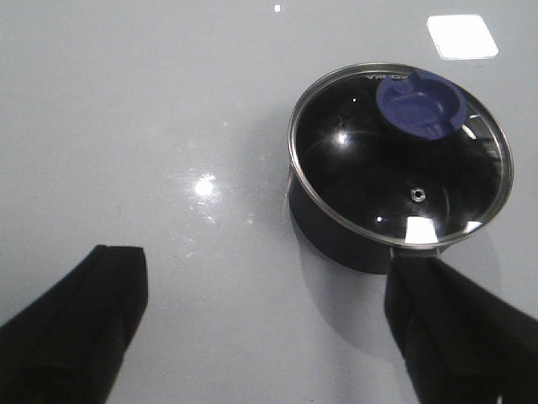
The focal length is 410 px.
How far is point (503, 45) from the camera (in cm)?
51.3
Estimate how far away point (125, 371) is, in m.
0.316
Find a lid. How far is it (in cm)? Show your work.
Position in the image: (408, 122)
Opposite edges: (292, 119), (509, 191)
Apparent span = √((509 − 292)² + (191 − 119)²) = 229 px
Real span ≈ 17.0 cm
Distance = focal length × real span / apparent span = 410 × 17.0 / 229 = 30.4 cm
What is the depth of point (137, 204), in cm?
38.6
